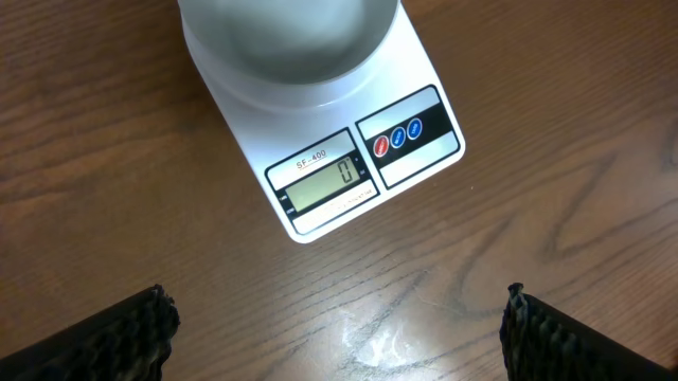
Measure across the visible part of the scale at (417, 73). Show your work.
Real size ≈ 15.1 cm
Opposite edges: (234, 137), (418, 38)
Apparent size = sqrt((418 - 234)^2 + (137 - 38)^2) = 209 px
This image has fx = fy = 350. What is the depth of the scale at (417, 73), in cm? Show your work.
Depth = focal length * real size / apparent size = 350 * 15.1 / 209 = 25.3 cm
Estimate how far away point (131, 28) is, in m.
0.25
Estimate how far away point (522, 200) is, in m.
0.29
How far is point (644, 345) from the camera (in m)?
0.30
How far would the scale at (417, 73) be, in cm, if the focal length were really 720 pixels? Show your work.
Depth = focal length * real size / apparent size = 720 * 15.1 / 209 = 52.0 cm
